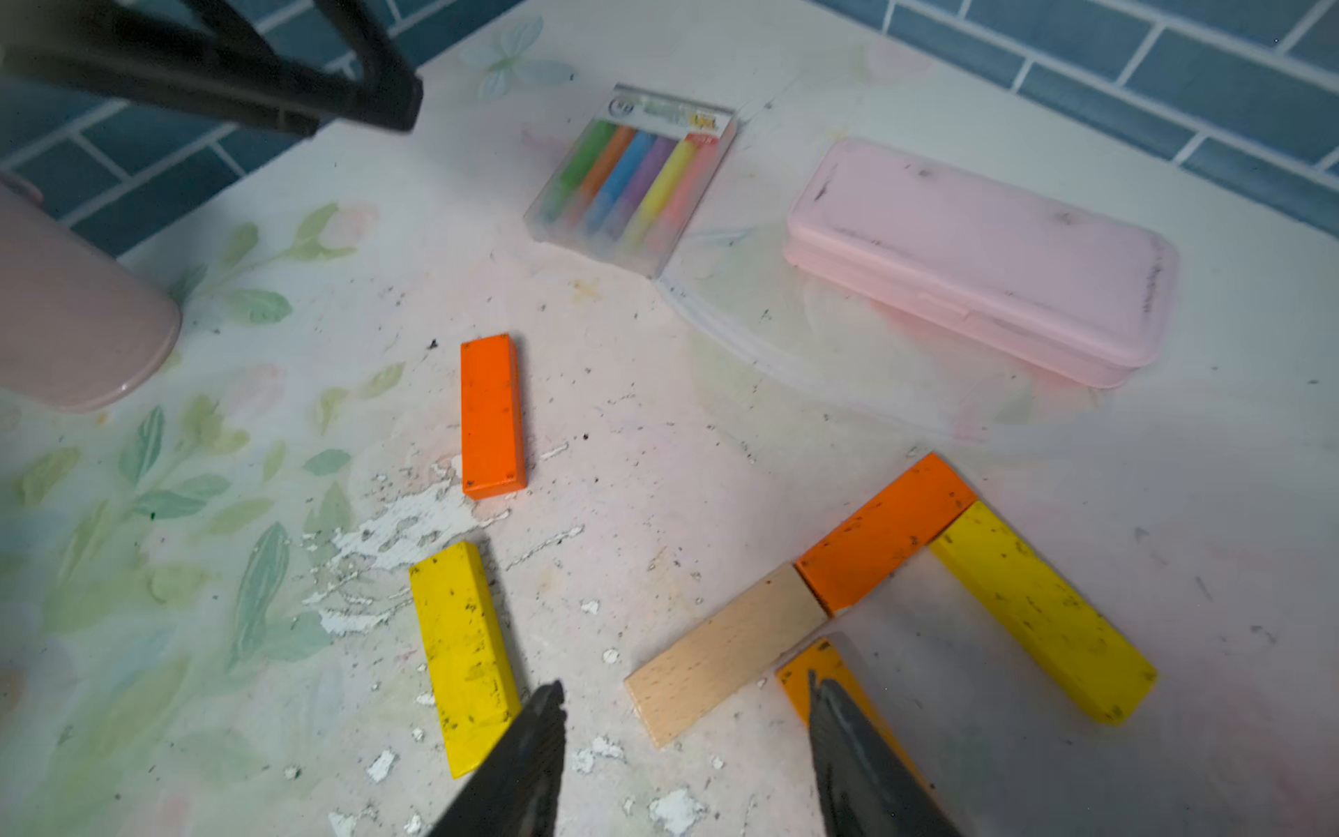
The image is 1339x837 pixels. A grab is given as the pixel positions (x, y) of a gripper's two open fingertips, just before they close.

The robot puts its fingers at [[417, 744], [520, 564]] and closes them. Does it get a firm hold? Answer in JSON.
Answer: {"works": true}

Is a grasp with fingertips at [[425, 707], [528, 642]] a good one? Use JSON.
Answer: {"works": true}

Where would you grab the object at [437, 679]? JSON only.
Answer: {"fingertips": [[418, 677], [522, 621]]}

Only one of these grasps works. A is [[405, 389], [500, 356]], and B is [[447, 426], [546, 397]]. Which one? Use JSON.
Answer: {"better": "B", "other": "finger_hits_object"}

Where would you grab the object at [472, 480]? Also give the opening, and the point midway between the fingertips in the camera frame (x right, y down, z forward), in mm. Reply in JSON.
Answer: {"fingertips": [[453, 425], [540, 405]], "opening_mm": 52, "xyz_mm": [-104, -10, 274]}

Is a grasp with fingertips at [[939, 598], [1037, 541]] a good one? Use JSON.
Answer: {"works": true}

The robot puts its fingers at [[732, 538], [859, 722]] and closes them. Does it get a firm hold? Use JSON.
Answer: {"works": false, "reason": "slips"}

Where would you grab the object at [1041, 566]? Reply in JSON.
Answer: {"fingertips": [[787, 549], [921, 741]]}

